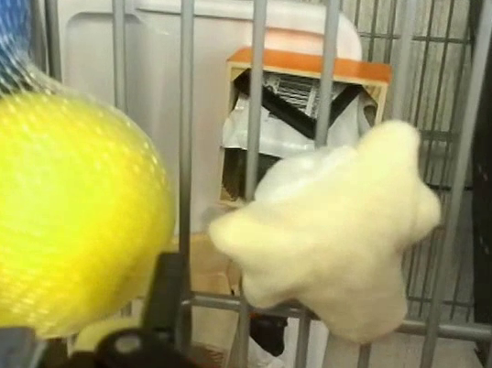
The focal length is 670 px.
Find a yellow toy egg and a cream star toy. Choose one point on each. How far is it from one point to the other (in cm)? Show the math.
Yellow toy egg: at (21, 213), depth ≈ 16.0 cm
Cream star toy: at (342, 235), depth ≈ 17.1 cm
Difference across the image ≈ 7.8 cm
Depth difference = 17.1 − 16.0 = 1.1 cm
Straight-line distance = √(difference across the image² + depth difference²) = √(7.8² + 1.1²) = 7.9 cm
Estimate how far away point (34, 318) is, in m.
0.169
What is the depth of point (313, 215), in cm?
17.0
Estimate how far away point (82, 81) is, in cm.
65.1
